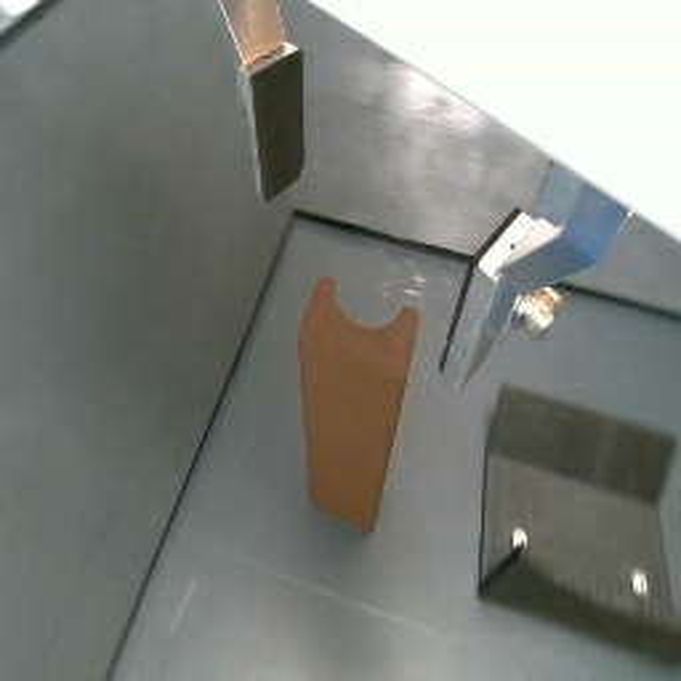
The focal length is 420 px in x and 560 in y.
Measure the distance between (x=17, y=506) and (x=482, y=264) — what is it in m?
0.253

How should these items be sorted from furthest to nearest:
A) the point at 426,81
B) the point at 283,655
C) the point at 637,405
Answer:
the point at 426,81
the point at 637,405
the point at 283,655

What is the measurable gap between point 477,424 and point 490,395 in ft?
0.082

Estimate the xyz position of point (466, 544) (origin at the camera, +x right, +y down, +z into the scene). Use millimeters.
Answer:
(93, 104, 286)

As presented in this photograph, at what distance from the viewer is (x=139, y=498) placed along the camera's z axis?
270 millimetres

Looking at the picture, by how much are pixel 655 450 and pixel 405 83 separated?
0.993 feet

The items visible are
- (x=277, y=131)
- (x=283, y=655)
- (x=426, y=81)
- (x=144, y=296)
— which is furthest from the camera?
(x=426, y=81)

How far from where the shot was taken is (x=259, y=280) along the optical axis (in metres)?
0.373

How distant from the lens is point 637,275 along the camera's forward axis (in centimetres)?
36.9

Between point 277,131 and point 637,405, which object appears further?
point 637,405

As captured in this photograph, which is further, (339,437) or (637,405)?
(637,405)

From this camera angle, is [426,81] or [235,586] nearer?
[235,586]

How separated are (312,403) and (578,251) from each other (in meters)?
0.137

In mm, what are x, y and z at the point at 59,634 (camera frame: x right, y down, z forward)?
(-151, 121, 228)

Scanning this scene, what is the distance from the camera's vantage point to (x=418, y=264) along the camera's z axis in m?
0.403

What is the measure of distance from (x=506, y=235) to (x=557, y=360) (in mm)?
292

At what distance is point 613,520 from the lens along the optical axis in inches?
11.29

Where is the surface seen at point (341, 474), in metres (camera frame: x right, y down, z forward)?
(0.005, 0.058, 0.244)

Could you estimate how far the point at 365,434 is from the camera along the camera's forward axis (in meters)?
0.205

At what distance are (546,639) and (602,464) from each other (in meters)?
0.100

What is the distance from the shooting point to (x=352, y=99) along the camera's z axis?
40.0 centimetres

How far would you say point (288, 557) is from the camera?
281mm

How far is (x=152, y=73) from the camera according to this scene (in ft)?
1.067
